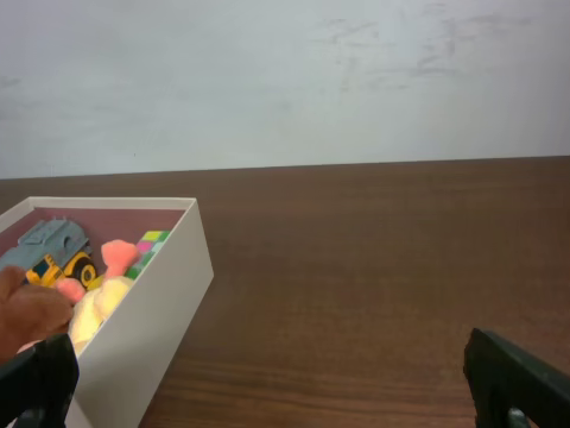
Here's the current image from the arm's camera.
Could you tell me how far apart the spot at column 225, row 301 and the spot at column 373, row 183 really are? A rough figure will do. It's about 29 centimeters.
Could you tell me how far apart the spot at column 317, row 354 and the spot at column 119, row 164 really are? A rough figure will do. It's about 52 centimeters.
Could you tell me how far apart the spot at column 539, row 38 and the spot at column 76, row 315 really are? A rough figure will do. It's about 61 centimeters.
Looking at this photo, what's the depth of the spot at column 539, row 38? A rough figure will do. 51 centimeters, roughly.
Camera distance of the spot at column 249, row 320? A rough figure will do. 34 centimeters or so.
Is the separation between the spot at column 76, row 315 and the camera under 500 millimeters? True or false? True.
